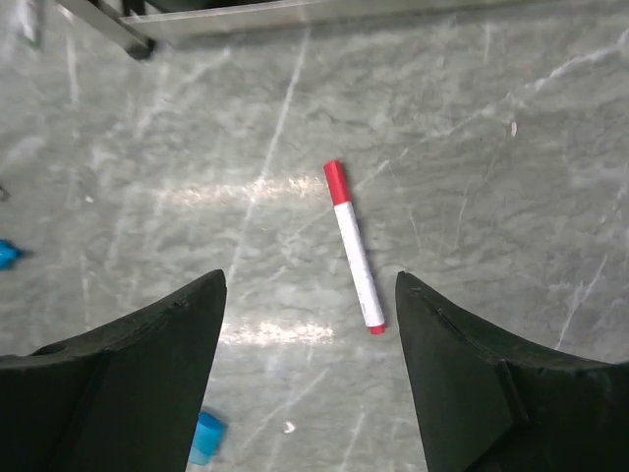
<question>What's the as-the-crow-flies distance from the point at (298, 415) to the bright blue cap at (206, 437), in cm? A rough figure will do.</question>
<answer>7 centimeters</answer>
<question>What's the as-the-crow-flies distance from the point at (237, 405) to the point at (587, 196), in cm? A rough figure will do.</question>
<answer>29 centimeters</answer>
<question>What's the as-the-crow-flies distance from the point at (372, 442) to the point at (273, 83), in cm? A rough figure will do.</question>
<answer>27 centimeters</answer>
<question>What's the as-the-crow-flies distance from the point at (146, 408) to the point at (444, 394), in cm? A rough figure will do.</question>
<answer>7 centimeters</answer>
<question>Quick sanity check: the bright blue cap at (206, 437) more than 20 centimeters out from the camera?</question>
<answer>yes</answer>
